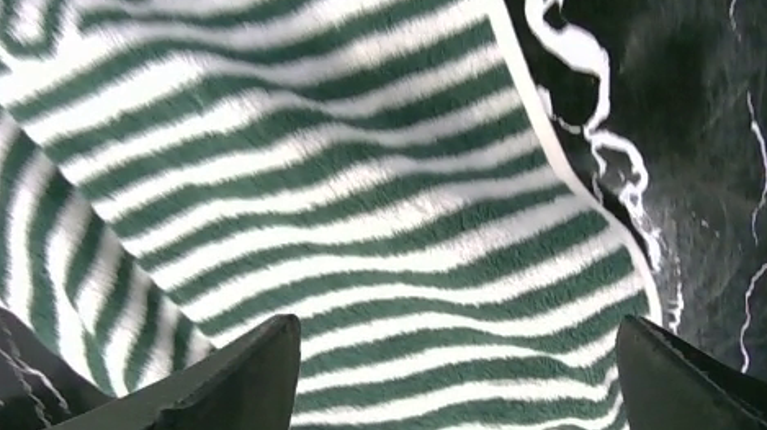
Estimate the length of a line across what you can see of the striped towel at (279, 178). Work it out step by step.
True size ≈ 21.7 cm
Edges: (10, 308), (522, 63)
Size in pixels = sqrt((522 - 10)^2 + (308 - 63)^2) = 568 px
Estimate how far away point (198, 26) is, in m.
0.208
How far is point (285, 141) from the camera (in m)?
0.199
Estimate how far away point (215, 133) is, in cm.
20.1
